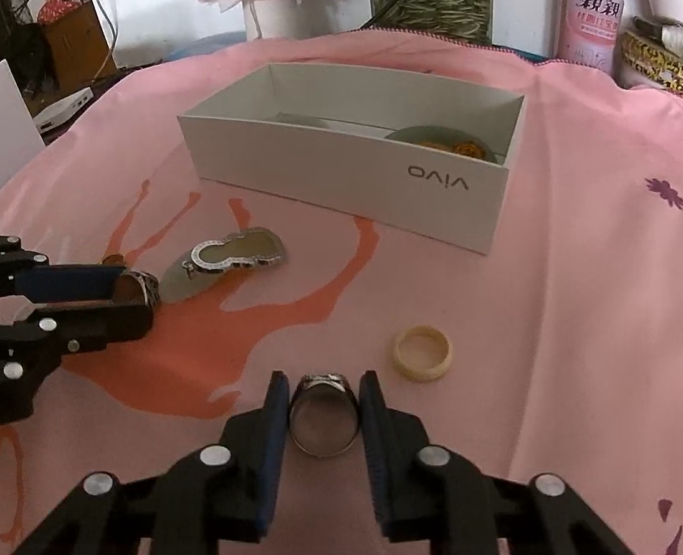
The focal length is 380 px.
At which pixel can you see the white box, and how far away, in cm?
(358, 161), 16.4 cm

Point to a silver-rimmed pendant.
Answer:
[233,254]

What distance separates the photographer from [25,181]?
28.3 cm

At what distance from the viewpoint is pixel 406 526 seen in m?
0.062

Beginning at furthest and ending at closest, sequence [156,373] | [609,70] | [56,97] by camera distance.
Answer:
[56,97], [609,70], [156,373]

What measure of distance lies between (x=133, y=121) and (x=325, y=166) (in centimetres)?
27.5

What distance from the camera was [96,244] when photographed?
20.2 centimetres

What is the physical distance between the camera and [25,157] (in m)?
0.298

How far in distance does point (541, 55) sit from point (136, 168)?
0.410 meters

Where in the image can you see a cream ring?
(422, 354)

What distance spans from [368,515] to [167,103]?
398mm

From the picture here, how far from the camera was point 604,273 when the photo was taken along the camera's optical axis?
0.490 ft

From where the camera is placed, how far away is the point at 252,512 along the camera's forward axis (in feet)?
0.203

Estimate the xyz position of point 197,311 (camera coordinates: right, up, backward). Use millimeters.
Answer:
(-63, -15, -160)

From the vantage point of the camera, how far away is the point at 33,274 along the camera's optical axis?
13.0 cm

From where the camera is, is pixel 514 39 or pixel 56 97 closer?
pixel 514 39

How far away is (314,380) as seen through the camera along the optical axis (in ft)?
0.395

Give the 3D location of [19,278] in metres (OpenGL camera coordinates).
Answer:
(-0.143, 0.001, -0.125)

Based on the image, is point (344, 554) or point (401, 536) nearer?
point (401, 536)

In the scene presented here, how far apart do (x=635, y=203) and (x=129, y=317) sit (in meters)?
0.278
